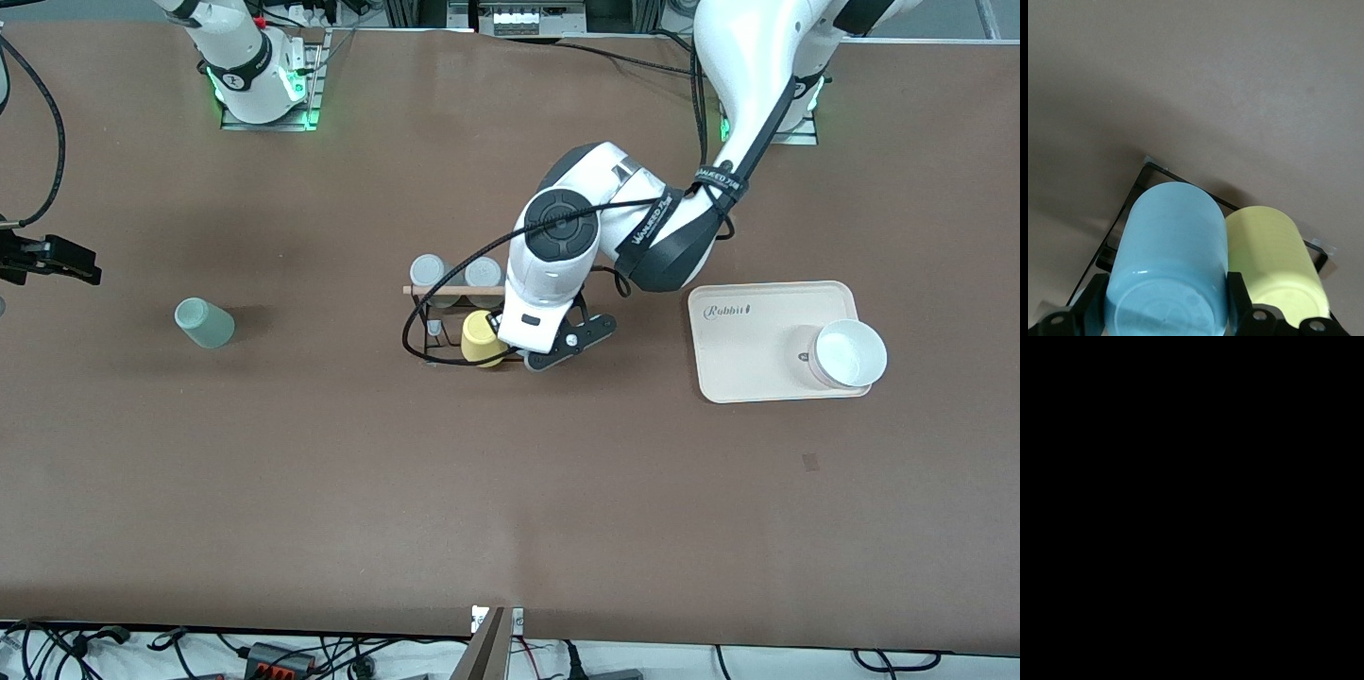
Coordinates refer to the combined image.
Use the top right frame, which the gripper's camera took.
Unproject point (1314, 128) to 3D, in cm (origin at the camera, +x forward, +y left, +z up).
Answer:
(32.0, -12.3, 4.0)

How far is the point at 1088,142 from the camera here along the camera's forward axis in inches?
12.32

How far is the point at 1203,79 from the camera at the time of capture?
303 millimetres

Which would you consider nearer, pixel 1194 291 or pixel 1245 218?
pixel 1194 291

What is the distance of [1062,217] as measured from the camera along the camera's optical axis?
0.330 meters

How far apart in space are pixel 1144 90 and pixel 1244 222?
16.2 cm

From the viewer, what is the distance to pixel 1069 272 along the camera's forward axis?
13.58 inches

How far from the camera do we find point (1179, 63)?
11.77 inches

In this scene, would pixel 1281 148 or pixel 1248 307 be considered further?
pixel 1281 148

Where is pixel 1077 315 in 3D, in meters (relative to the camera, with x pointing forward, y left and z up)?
(0.116, 0.047, -0.058)

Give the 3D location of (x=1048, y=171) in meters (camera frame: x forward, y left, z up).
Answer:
(0.318, 0.158, -0.004)

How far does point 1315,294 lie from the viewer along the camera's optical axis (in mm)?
184

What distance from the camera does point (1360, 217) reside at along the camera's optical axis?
0.344m

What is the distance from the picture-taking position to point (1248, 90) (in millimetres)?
308

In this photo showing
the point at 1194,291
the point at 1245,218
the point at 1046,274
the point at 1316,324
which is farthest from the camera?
the point at 1046,274

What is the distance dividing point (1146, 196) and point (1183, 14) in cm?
18.8

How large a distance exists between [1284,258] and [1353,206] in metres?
0.184

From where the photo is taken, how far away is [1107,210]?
1.084 feet

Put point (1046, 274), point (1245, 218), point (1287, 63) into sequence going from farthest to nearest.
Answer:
1. point (1046, 274)
2. point (1287, 63)
3. point (1245, 218)

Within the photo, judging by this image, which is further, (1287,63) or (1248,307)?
(1287,63)

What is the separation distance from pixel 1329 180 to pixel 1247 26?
181mm

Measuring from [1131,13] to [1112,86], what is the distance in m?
0.070

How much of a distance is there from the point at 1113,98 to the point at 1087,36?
0.063 m
